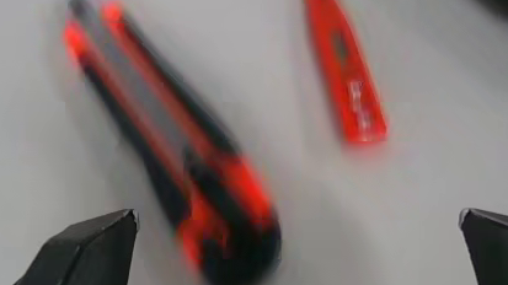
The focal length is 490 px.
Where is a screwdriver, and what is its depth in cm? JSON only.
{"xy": [362, 121], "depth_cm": 19.3}
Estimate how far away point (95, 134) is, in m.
0.18
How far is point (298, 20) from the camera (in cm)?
20.4
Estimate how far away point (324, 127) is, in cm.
19.2
